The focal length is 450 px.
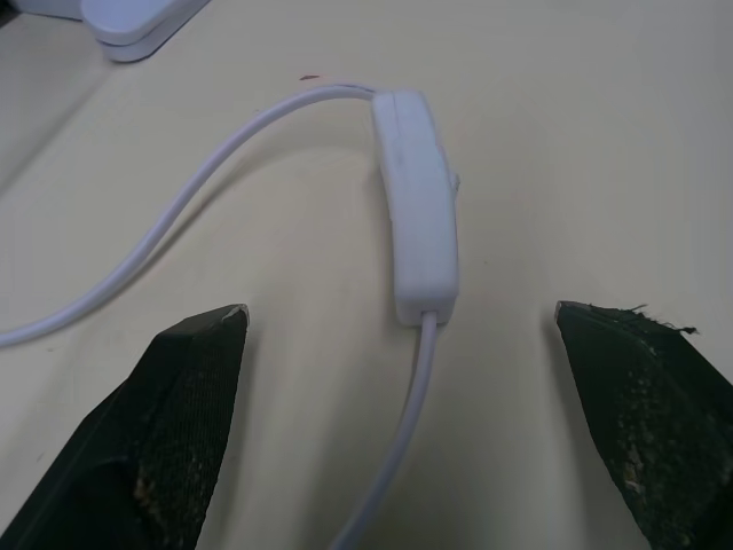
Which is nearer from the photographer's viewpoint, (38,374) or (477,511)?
(477,511)

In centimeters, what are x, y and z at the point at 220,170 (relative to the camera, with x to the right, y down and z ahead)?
(-4.9, -3.6, 15.1)

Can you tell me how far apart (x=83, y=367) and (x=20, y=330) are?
24mm

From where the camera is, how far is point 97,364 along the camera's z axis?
0.392ft

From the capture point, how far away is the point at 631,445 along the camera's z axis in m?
0.073

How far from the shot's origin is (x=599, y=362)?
83mm

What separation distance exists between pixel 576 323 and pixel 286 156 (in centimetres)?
10.3

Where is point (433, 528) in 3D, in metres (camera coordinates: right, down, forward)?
(0.014, 0.052, 0.091)

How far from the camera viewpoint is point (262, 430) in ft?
0.344

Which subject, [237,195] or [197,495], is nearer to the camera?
[197,495]

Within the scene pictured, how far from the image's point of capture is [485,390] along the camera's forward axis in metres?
0.105

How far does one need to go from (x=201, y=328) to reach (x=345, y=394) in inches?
1.57

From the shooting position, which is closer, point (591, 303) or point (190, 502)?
point (190, 502)

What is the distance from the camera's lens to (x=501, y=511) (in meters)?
0.093

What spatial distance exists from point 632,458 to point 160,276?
123mm

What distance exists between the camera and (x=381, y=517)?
0.093 meters

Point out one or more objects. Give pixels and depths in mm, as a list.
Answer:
- small white elongated inline switch [418,206]: 102 mm

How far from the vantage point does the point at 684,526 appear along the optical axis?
63 millimetres
